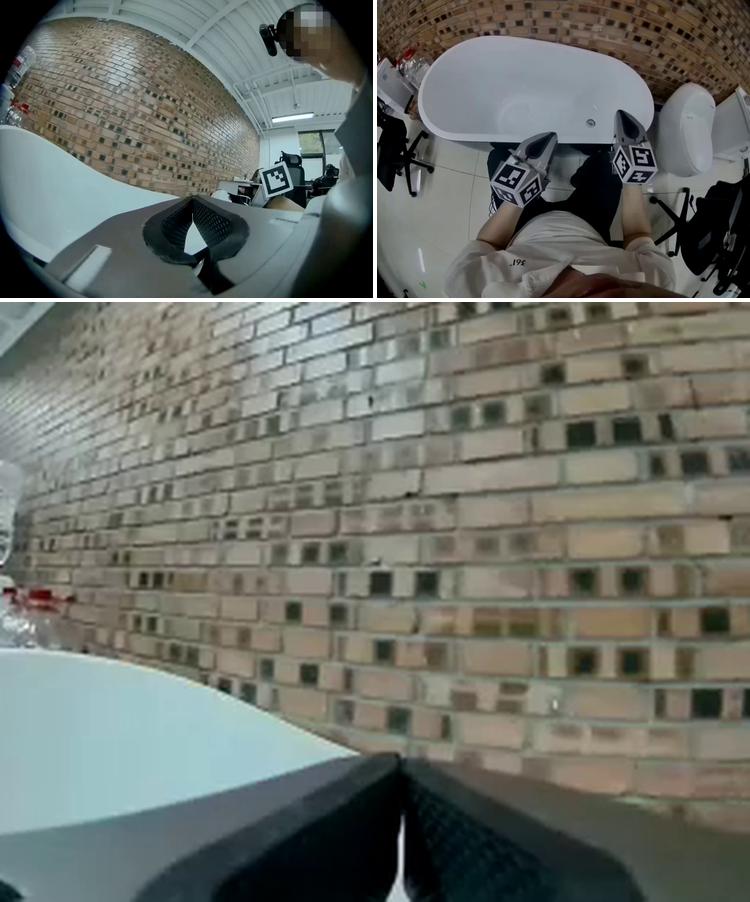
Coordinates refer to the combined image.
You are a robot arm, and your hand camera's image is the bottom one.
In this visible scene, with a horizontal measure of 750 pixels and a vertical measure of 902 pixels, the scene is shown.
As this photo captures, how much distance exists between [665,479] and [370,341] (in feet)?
2.108

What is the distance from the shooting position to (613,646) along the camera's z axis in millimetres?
599

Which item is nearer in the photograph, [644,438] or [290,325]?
[644,438]

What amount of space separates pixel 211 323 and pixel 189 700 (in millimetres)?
1046

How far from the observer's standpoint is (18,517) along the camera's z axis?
1.701m

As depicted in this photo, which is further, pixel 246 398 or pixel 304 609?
pixel 246 398

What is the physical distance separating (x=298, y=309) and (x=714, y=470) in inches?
38.37

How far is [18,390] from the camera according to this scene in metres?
1.978

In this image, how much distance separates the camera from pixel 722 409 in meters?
0.514

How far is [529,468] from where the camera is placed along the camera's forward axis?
0.663m

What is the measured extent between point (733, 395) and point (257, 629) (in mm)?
982

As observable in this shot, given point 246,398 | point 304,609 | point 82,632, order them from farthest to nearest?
point 82,632 → point 246,398 → point 304,609

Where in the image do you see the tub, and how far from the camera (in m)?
[96, 730], 0.786 m

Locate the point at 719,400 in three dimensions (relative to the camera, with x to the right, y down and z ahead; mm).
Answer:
(538, -296, 515)

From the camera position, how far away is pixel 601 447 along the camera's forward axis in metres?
0.607

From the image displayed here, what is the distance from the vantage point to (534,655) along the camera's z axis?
65.5cm

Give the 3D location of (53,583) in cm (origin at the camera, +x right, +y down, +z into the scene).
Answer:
(-119.9, -3.7, 143.4)

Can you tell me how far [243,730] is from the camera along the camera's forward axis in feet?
2.877
